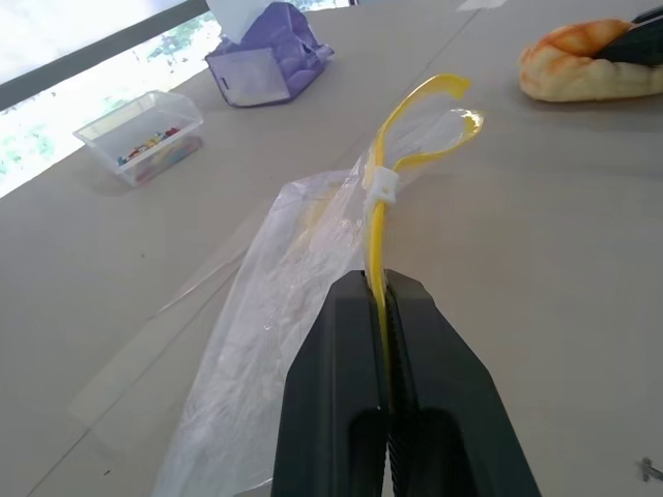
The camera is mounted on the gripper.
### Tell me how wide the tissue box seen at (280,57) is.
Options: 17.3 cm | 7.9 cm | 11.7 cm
7.9 cm

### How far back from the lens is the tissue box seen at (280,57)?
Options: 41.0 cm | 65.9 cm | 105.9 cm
41.0 cm

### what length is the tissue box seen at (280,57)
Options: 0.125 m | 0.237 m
0.125 m

